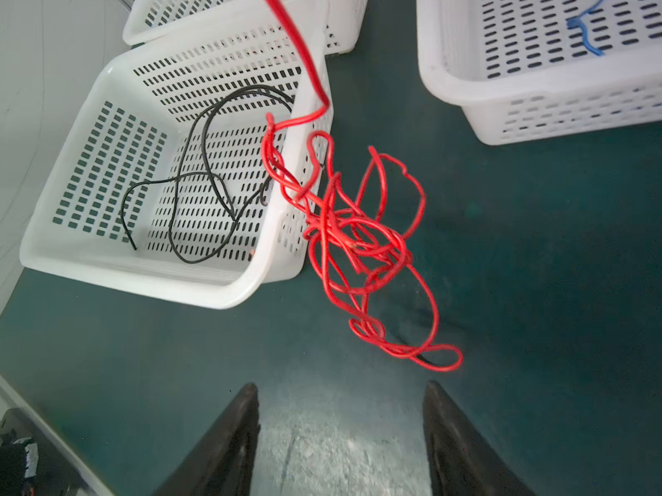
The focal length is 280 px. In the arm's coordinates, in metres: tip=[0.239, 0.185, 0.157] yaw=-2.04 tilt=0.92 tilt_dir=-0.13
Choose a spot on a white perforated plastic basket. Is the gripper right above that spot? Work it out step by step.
White perforated plastic basket: at (505, 62)
Going straight down, the gripper lands at: (411, 376)
Gap right in the picture ≈ 0.113 m
Gap up in the picture ≈ 0.249 m
Picture right, in the arm's axes = (cos(yaw), sin(yaw)) = (cos(-2.04), sin(-2.04)) = (-0.452, -0.892)
Picture up, in the arm's axes = (-sin(yaw), cos(yaw)) = (0.892, -0.452)
Move = gap right · picture right + gap up · picture up = 0.113 · (-0.452, -0.892) + 0.249 · (0.892, -0.452) = (0.171, -0.213) m
New position = tip + move = (0.239, 0.185) + (0.171, -0.213) = (0.410, -0.028) m
Distance to move = √(0.171² + (-0.213)²) = 0.273 m
Lined up (within 0.02 m)? 0.273 ≥ 0.02, so no
